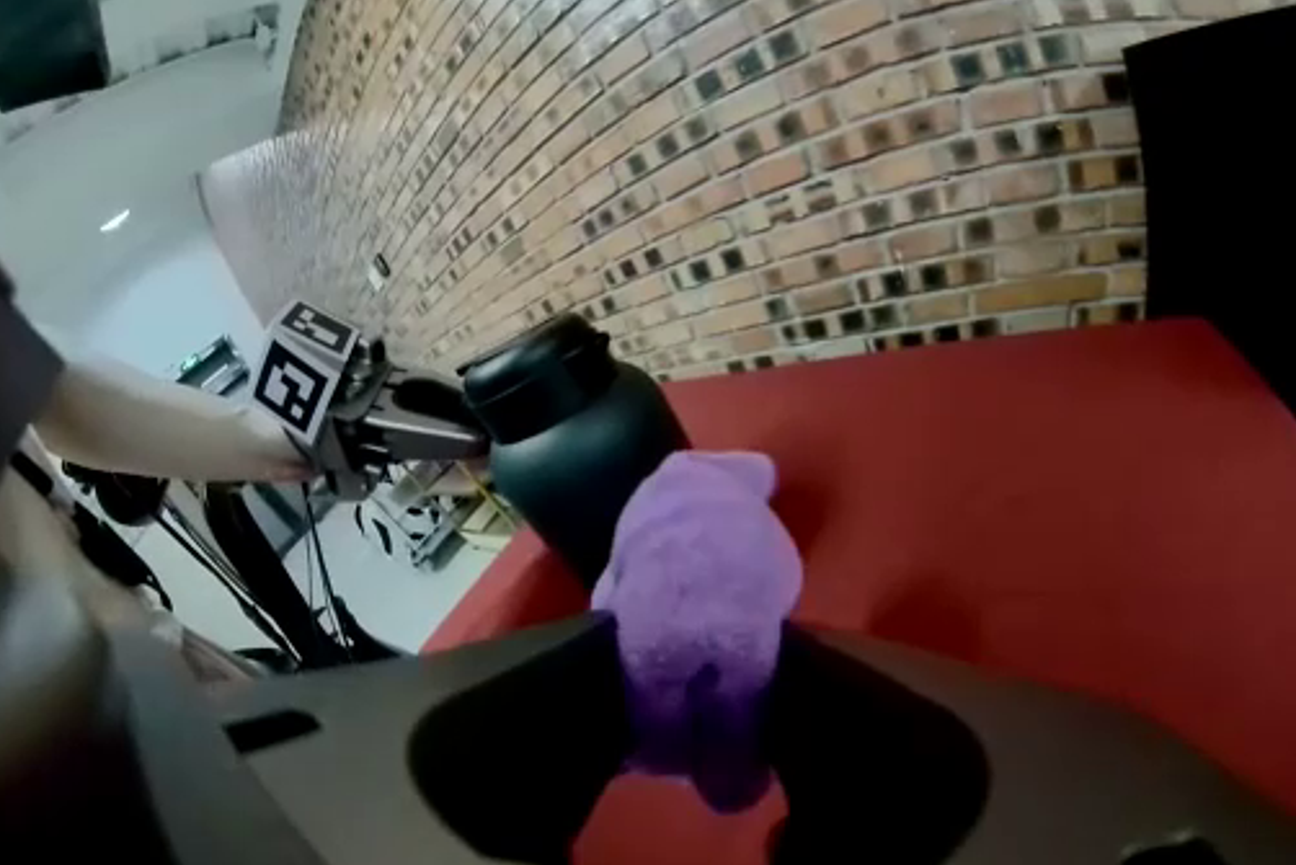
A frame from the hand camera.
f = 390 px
1. Camera-to-dark lid at pixel column 548, row 370 range?
A. 11.7 cm
B. 21.1 cm
B
2. How far into the scene is the purple cloth at pixel column 698, row 587, counting from the camera?
A. 5.2 cm
B. 8.5 cm
B
3. Planning a pinch grasp on the dark lid at pixel column 548, row 370: how wide is it?
A. 5.3 cm
B. 11.5 cm
A
4. Give me the direct distance from the dark lid at pixel column 548, row 370 to the purple cloth at pixel column 698, row 587.
A. 26.2 cm
B. 16.6 cm
C. 41.5 cm
B
